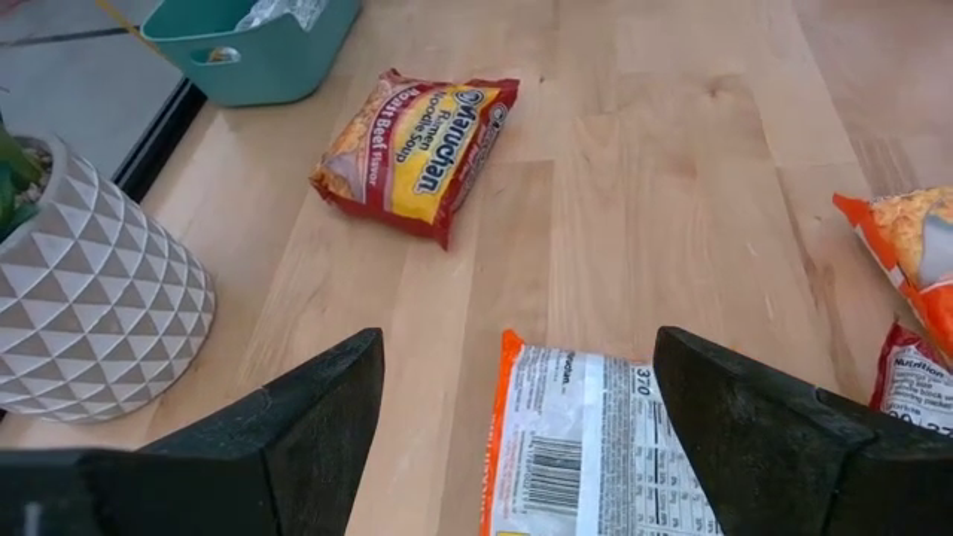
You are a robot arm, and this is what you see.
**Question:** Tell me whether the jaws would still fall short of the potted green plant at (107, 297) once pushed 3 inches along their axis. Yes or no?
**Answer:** yes

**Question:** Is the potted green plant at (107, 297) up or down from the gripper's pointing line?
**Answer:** down

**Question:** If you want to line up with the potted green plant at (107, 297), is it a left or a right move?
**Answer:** left

